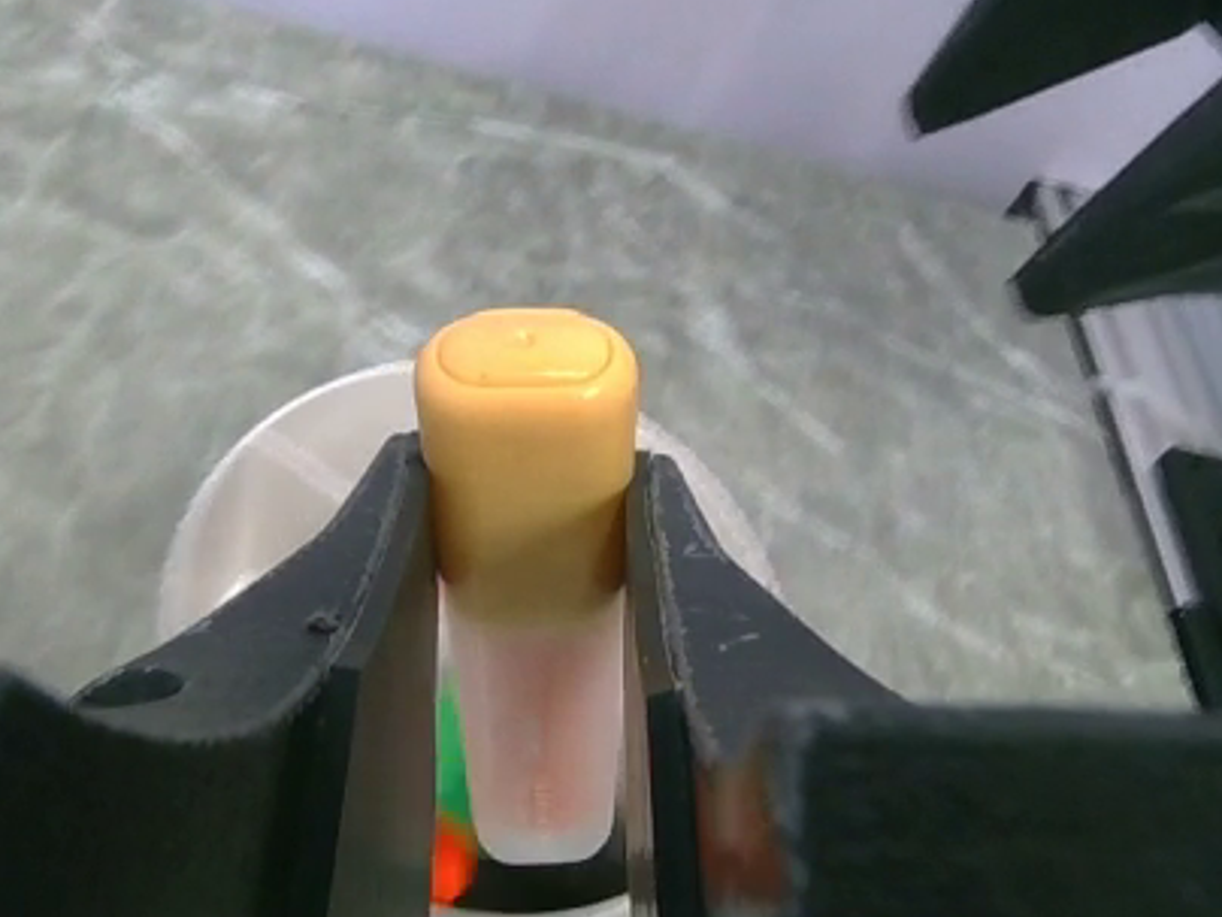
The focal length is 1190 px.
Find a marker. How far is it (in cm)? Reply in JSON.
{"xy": [527, 388], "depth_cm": 12.3}
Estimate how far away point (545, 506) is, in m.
0.120
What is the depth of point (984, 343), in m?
0.562
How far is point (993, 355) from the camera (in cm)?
55.9
